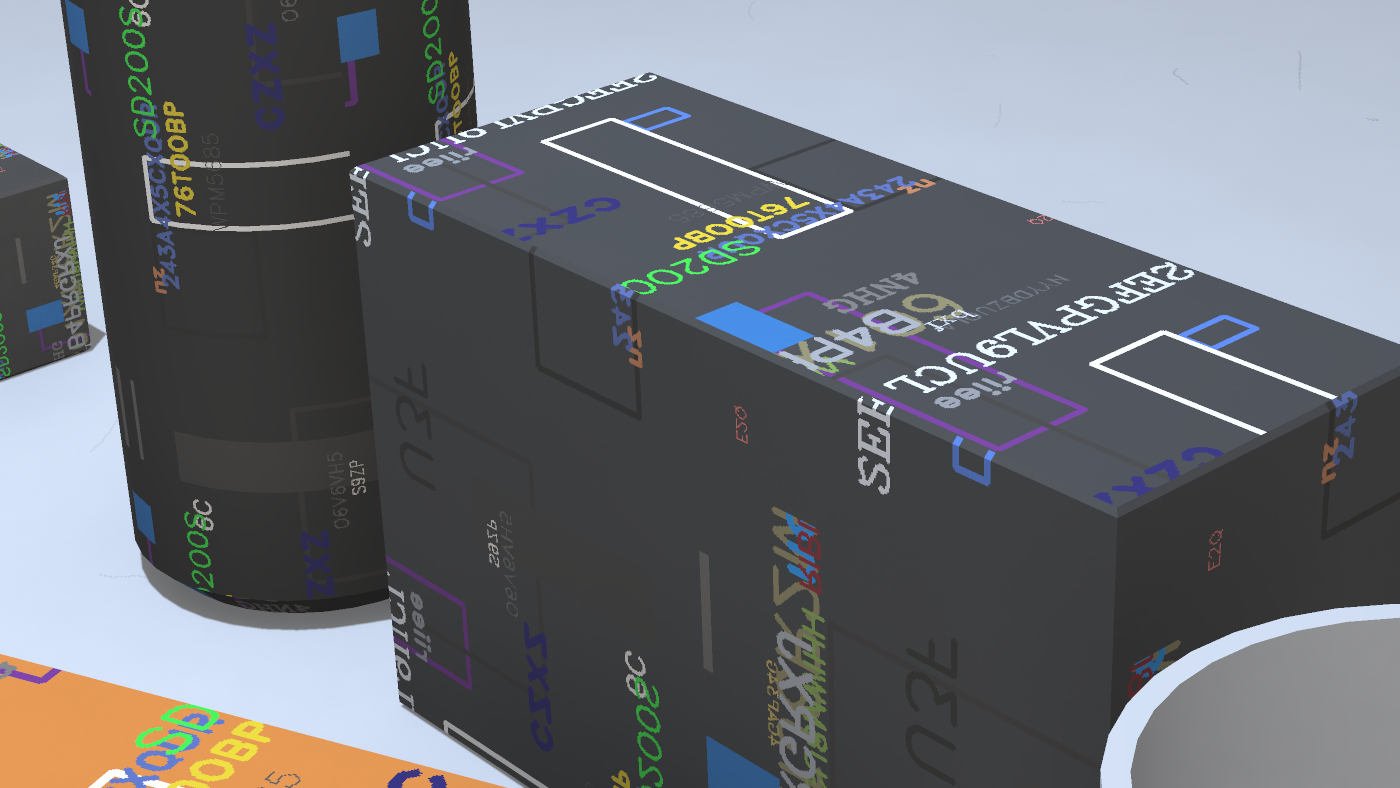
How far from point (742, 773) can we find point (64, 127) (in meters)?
0.385

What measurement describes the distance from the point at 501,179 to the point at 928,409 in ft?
0.324

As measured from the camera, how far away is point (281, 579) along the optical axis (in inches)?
19.14

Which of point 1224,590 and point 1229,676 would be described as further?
point 1224,590

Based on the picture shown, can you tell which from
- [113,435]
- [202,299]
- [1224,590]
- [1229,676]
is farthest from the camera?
[113,435]

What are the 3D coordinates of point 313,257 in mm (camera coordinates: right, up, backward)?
(-63, 22, -461)

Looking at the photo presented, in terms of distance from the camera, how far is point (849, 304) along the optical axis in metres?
0.374

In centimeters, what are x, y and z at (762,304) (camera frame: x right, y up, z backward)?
(0.8, 1.2, -37.5)

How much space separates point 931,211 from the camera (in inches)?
15.83

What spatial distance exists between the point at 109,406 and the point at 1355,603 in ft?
0.967

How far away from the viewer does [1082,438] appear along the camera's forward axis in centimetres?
33.7

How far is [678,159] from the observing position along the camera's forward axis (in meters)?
0.424

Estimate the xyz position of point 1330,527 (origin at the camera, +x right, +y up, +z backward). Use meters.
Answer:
(0.078, -0.017, -0.352)

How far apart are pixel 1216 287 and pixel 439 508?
129mm

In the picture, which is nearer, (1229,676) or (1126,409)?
(1229,676)

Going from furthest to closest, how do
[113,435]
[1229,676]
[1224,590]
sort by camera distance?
[113,435] → [1224,590] → [1229,676]

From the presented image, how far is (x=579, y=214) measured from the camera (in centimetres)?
40.5

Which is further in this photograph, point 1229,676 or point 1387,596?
point 1387,596

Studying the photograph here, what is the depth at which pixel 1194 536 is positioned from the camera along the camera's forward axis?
0.332 metres

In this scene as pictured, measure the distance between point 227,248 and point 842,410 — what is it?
0.475ft

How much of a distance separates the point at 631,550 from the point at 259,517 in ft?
0.343

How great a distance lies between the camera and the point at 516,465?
41.6cm

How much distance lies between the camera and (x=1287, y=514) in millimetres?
344
